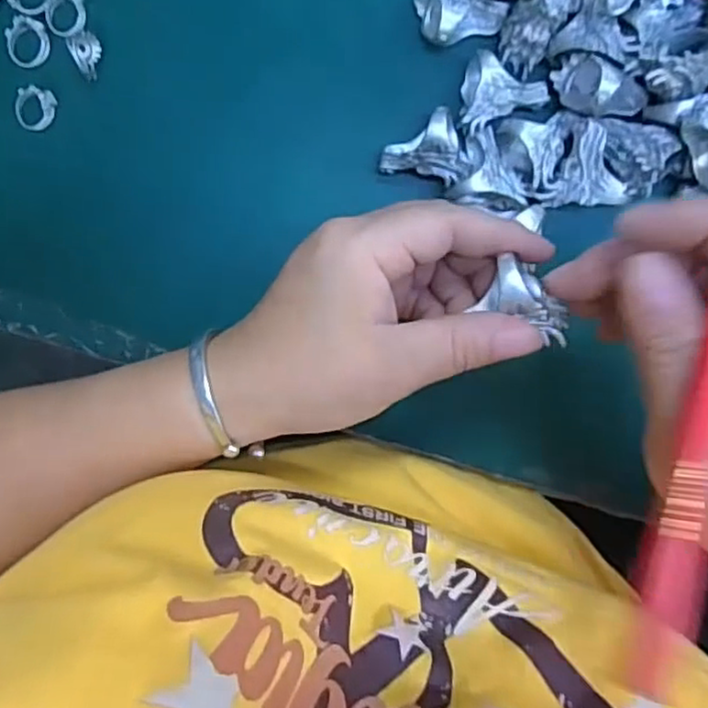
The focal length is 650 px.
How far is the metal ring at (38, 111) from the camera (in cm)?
33.0
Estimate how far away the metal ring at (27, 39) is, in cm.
32.7
